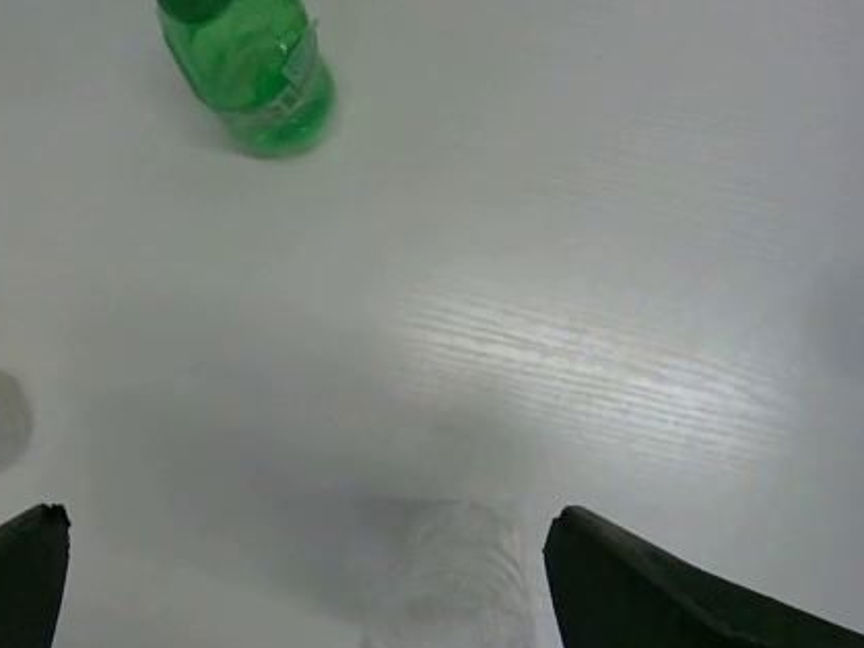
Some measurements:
> Is the green bottle located at (238,27) located right or left of the gripper in the camera view?
A: left
B: right
A: left
> In the camera image, which side of the gripper is the blue-capped bottle located at (450,632) on: left or right?
A: left
B: right
B: right
> So if the arm pushes the gripper 100 millimeters forward, do the fingertips end up past the green bottle located at (238,27) or not?
A: No
B: Yes
A: No
> The green bottle located at (238,27) doesn't move. Which direction in the frame, up or down, does the blue-capped bottle located at (450,632) have to travel to reach it?
A: up
B: down
A: up
